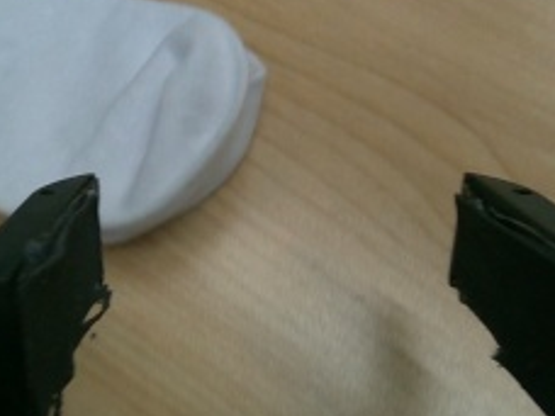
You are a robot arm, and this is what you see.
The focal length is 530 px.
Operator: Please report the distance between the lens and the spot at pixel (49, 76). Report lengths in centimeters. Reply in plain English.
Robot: The camera is separated from the spot at pixel (49, 76) by 16.3 cm.
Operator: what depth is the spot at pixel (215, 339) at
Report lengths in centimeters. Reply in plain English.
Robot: Measured from the camera, the spot at pixel (215, 339) is 13.4 cm away.
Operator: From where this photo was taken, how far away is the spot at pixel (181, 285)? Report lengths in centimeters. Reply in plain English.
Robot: The spot at pixel (181, 285) sits 13.9 cm from the camera.
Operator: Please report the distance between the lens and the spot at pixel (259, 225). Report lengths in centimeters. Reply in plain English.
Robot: Judging by eye, the spot at pixel (259, 225) is 14.7 cm from the camera.
